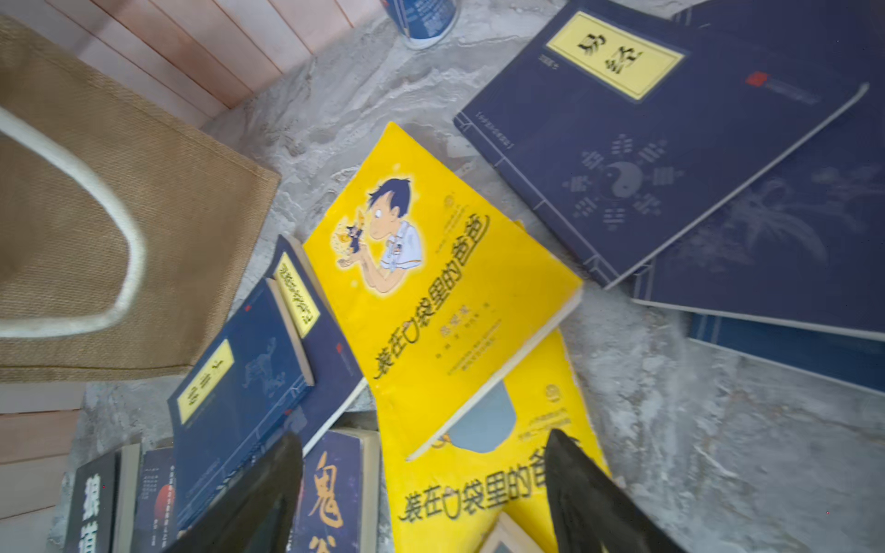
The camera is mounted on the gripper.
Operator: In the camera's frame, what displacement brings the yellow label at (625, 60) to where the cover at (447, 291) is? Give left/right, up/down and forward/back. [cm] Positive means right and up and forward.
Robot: (-12, -15, 1)
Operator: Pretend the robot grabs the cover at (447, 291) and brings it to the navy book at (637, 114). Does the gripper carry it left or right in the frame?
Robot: right
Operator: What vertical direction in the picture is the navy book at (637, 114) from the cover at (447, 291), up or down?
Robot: up
